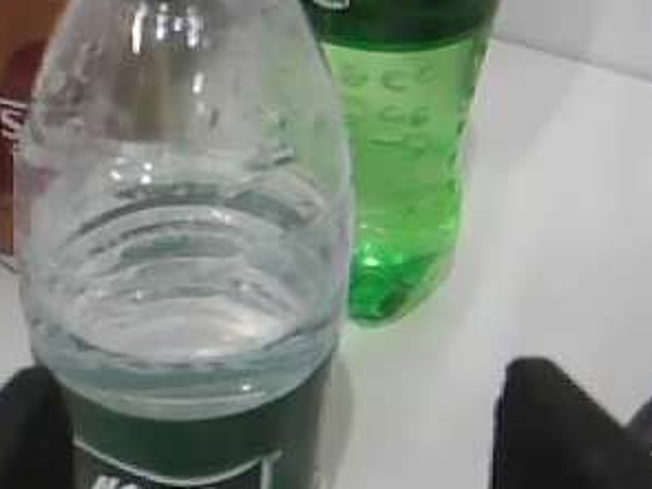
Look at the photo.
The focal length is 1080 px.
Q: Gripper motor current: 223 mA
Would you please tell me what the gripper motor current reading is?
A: The gripper motor current is 223 mA.
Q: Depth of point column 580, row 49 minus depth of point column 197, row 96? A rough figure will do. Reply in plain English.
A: The distance from the camera to point column 580, row 49 minus the distance to point column 197, row 96 comes out to 28 cm.
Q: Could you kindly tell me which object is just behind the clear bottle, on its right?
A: The bright green bottle
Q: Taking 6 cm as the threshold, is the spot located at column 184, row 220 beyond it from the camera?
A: Yes.
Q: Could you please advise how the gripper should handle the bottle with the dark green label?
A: Grip it gently around the middle and keep it upright, so it doesn't get crushed or spill.
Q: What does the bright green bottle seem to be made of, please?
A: Translucent green plastic
